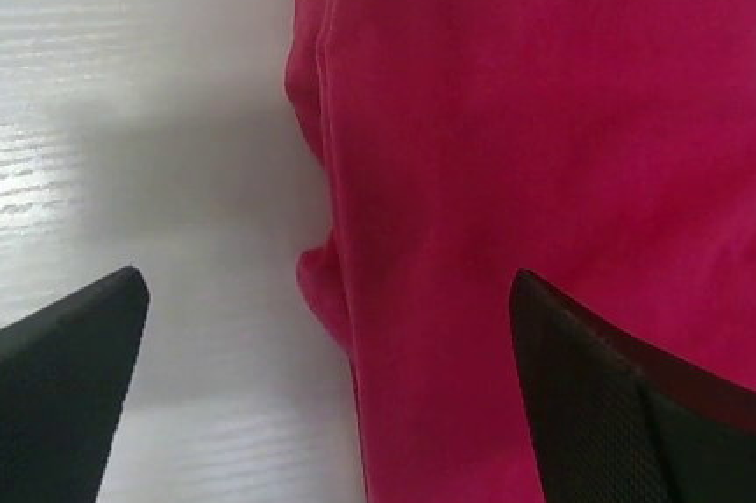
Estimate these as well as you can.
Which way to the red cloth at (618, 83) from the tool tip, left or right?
Right
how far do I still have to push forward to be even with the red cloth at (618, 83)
About 4.8cm
